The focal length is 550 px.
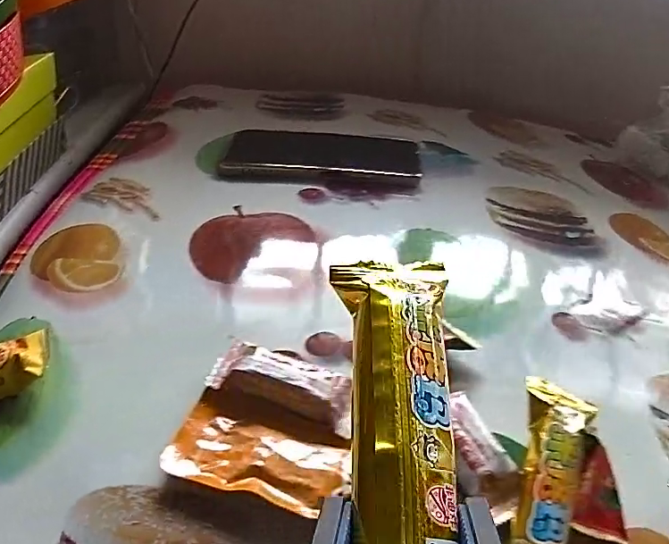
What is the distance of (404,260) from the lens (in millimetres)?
354

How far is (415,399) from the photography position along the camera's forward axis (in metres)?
0.122

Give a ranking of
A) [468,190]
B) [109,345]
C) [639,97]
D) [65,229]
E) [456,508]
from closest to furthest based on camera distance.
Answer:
[456,508] < [109,345] < [65,229] < [468,190] < [639,97]

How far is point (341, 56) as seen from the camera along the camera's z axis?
0.600 m

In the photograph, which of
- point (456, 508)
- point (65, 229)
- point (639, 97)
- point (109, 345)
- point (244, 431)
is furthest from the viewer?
point (639, 97)

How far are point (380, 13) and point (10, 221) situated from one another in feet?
1.414

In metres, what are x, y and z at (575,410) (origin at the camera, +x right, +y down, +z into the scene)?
(0.108, 0.060, 0.225)

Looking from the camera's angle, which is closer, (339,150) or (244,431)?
(244,431)

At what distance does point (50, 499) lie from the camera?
8.14 inches

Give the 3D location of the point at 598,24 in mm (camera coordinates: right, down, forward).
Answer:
(293, -306, 549)

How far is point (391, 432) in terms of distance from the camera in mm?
116

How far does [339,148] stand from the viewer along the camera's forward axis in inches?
17.94

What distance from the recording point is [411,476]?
0.357 ft

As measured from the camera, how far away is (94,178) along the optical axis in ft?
1.403

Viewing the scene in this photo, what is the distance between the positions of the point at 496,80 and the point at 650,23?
21.0 cm

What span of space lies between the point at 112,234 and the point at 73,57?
0.301m

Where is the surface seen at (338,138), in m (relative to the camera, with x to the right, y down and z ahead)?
(0.001, -0.117, 0.474)

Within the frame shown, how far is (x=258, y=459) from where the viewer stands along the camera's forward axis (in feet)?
0.732

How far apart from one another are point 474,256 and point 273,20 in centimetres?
38.5

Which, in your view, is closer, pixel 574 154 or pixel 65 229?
pixel 65 229

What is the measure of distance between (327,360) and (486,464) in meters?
0.102

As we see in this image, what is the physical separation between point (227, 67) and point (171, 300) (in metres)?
0.385

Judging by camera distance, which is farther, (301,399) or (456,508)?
(301,399)
